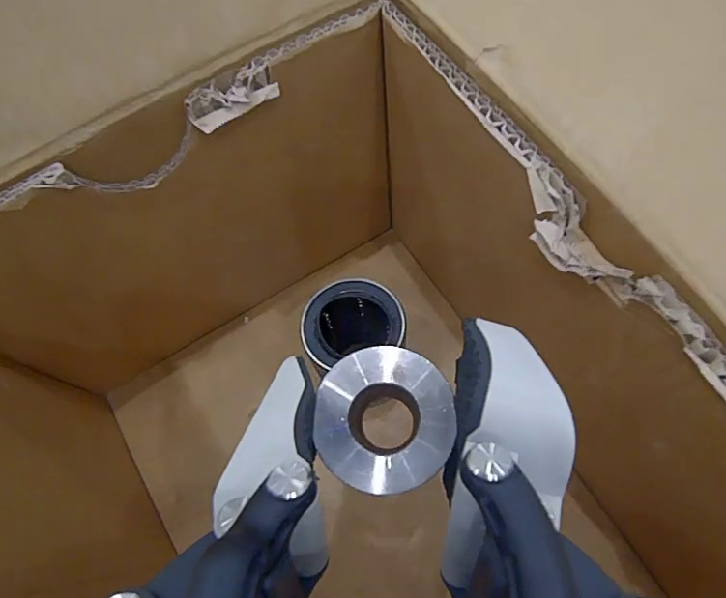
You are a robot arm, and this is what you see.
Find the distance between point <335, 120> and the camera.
0.225 m
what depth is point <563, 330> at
0.187 m
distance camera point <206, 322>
0.291 m
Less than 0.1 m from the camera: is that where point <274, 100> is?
no
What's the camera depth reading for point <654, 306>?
0.131 m
